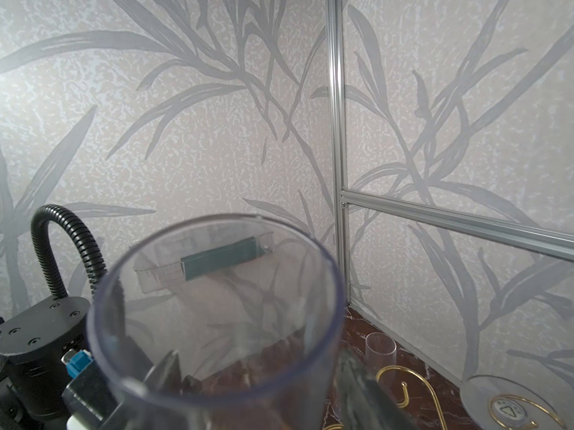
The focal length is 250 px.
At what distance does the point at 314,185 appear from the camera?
831 mm

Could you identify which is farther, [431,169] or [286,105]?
[286,105]

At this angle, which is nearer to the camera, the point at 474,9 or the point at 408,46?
the point at 474,9

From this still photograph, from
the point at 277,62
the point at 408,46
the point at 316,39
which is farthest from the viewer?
the point at 316,39

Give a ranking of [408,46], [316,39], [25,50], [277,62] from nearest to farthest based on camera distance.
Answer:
1. [25,50]
2. [408,46]
3. [277,62]
4. [316,39]

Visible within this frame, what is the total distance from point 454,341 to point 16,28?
1.137 m

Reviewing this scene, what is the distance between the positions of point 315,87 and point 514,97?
0.439m

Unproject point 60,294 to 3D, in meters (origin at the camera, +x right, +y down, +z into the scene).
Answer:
(-0.192, 0.063, 0.188)

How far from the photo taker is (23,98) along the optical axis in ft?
1.393

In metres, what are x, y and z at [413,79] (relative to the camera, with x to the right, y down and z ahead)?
(0.280, -0.286, 0.610)

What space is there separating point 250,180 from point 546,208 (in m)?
0.594

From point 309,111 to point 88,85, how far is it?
55.9 centimetres

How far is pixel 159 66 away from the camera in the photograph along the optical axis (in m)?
0.535

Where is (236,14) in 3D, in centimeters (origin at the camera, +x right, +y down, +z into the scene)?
(-12.7, -45.8, 60.1)

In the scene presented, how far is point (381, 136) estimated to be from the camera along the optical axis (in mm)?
714

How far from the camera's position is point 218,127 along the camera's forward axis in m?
0.632

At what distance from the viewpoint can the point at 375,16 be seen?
0.647 m

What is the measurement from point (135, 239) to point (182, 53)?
43.0 centimetres

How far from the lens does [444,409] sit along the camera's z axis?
1.995 ft

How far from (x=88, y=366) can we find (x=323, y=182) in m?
0.783

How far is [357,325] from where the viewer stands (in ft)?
2.807

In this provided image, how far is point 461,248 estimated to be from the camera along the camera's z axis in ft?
2.028

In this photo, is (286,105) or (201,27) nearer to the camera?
(201,27)
